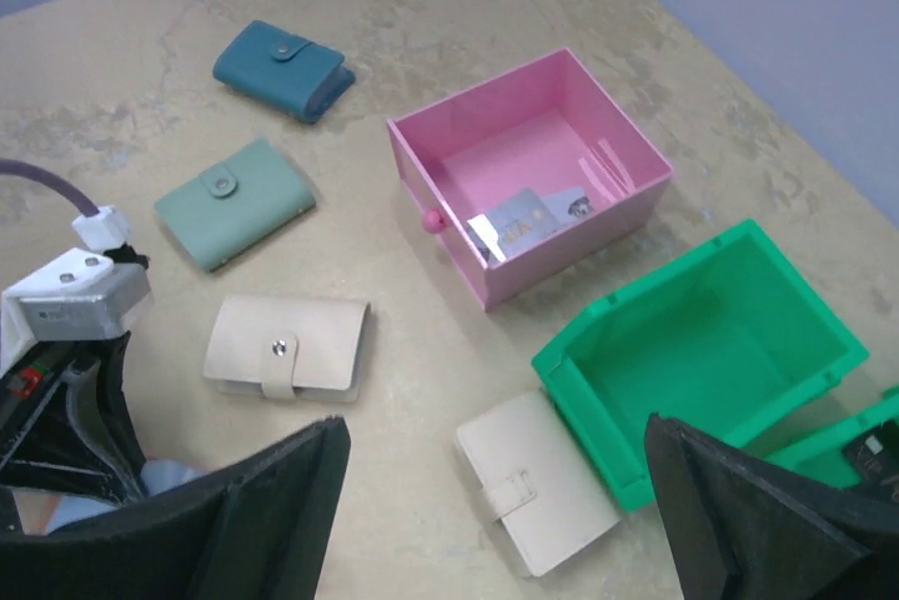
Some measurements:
- Is the gap between the gripper fingertips and the small green bin at x=713, y=346 larger than 790 millimetres, measured in a straight line? (yes/no)
- no
- Quick one: in the image, is the small green bin at x=713, y=346 right of the beige wallet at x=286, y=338 or left of it?
- right
- would the gripper's fingertips end up beyond the beige wallet after going 90 millimetres forward? (yes/no)
- no
